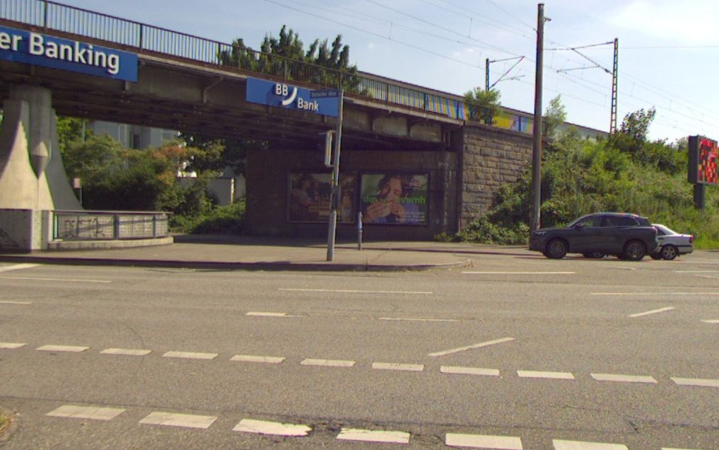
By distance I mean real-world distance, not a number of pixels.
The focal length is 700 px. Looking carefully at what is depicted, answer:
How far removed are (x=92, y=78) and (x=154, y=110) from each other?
542 centimetres

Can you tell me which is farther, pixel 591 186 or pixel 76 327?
pixel 591 186

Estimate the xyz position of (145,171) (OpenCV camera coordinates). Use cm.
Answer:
(-1261, -302, 4112)

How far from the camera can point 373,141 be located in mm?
38844

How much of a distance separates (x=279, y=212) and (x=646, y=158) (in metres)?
28.6

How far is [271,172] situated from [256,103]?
9.88 m

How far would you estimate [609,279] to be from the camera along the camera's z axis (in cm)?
1590

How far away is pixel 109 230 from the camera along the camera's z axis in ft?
63.7

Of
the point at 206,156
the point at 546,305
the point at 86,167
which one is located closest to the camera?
the point at 546,305

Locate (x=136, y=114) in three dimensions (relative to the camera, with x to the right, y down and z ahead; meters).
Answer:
(-10.56, -5.01, 33.02)

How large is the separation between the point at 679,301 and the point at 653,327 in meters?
3.24

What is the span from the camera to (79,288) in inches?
485

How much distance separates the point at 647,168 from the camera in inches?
1902

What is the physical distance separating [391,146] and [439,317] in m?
29.3

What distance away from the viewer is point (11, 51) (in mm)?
20315

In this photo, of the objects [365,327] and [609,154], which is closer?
[365,327]

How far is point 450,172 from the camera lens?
37.1m

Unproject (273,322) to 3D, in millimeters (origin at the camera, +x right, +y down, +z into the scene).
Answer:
(-1131, 1224, 9217)

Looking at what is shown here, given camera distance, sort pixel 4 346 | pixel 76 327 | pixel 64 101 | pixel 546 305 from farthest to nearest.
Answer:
pixel 64 101
pixel 546 305
pixel 76 327
pixel 4 346

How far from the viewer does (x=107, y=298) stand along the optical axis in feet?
36.3

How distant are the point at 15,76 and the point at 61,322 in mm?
15329

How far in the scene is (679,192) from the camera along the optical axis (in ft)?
150
